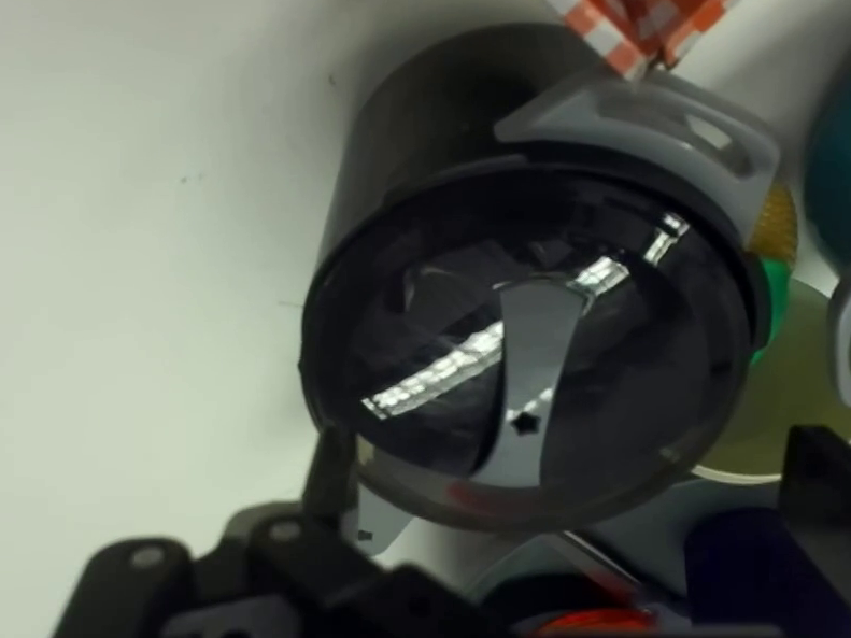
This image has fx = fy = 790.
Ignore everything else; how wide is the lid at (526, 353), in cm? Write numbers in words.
eleven centimetres
